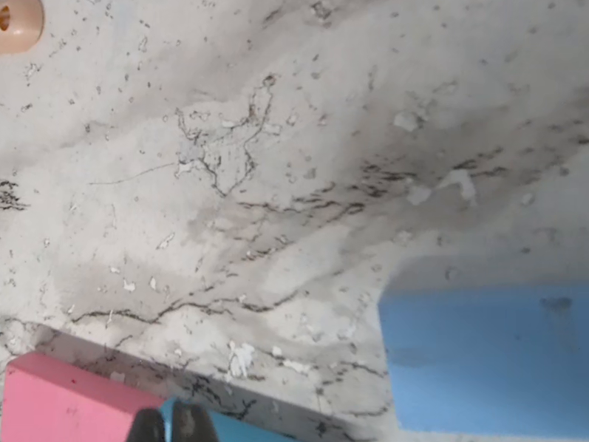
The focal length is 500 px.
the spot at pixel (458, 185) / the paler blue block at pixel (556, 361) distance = 0.042 m.
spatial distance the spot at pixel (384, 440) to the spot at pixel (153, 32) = 0.136 m.
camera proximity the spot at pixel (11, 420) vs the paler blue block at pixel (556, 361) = The paler blue block at pixel (556, 361).
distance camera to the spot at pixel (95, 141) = 0.169 m.
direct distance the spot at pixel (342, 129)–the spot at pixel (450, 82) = 0.029 m.
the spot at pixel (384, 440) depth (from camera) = 0.157 m.
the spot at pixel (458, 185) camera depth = 0.148 m.
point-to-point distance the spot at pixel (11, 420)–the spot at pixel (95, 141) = 0.100 m.
